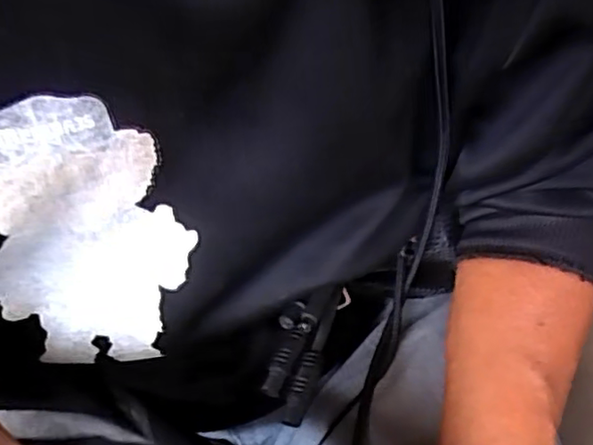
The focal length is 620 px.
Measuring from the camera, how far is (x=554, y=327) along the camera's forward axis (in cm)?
30.1

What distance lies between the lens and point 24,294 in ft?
0.955

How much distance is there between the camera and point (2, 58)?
0.658ft

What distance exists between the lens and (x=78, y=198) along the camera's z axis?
24.9 centimetres

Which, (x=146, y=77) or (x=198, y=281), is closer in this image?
(x=146, y=77)

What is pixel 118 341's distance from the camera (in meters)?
0.311

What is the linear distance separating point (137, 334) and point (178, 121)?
0.386 feet

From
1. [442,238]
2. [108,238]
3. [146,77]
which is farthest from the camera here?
[442,238]

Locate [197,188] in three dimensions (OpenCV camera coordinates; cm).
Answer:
(-3.4, -1.2, 25.9)

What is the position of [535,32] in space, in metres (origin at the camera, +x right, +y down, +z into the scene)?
(0.092, -0.072, 0.231)

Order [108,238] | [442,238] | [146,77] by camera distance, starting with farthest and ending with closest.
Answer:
1. [442,238]
2. [108,238]
3. [146,77]

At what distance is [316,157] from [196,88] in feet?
0.163

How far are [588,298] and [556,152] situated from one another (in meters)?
0.084

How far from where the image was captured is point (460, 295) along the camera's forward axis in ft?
1.130

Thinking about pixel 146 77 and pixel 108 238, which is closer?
pixel 146 77

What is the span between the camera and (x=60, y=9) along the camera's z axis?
19.2cm

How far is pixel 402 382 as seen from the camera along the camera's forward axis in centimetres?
36.7

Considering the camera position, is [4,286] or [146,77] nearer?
[146,77]

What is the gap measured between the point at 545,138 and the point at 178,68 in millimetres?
173

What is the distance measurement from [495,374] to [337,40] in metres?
0.184

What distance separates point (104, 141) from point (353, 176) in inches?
3.44

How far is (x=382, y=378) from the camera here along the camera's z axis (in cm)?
37.6

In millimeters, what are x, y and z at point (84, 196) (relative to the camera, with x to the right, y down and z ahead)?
(-71, -7, 249)
